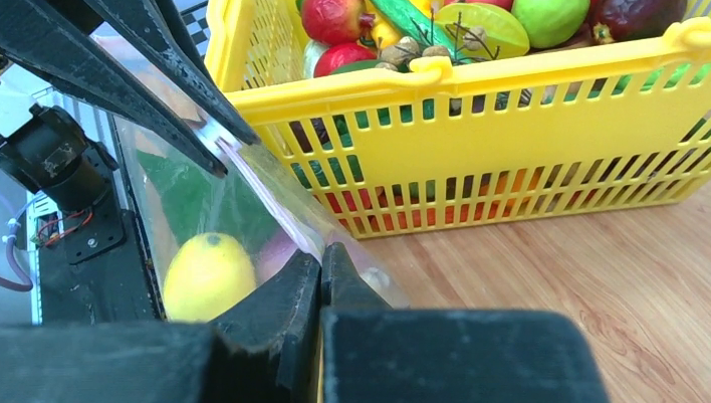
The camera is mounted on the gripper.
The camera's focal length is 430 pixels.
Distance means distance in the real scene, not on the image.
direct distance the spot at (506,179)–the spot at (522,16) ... 17.6 centimetres
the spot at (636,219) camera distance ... 44.7 centimetres
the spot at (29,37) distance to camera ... 10.6 centimetres
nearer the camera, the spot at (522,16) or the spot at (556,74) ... the spot at (556,74)
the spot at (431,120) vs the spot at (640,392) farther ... the spot at (640,392)
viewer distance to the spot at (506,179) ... 38.0 centimetres
